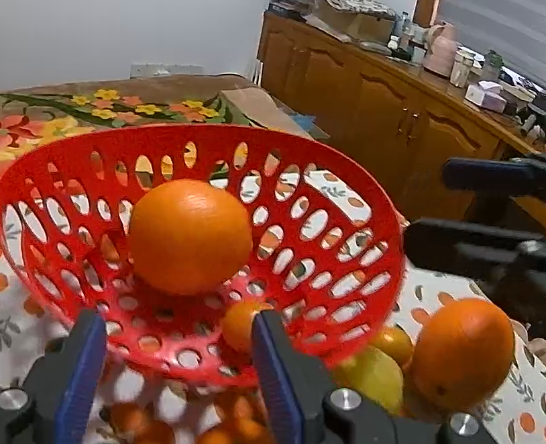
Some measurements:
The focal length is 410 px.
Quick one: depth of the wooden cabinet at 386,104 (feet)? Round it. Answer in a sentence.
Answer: The depth is 5 ft.
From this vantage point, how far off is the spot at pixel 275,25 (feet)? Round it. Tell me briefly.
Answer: Around 7 ft.
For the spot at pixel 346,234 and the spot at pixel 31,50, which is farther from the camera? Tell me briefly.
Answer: Farther: the spot at pixel 31,50
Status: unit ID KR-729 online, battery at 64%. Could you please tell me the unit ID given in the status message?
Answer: The unit ID is KR-729.
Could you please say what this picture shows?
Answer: The picture shows a basket with holes holding two orange fruits above a patterned tablecloth, with more fruit nearby, dark gripper fingers at the edges and a wooden cabinet in the background.
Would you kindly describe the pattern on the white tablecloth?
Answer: Scattered printed leaves and plant motifs
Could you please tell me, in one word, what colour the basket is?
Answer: Red
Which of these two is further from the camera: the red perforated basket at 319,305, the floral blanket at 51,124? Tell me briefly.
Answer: Looks like the floral blanket.
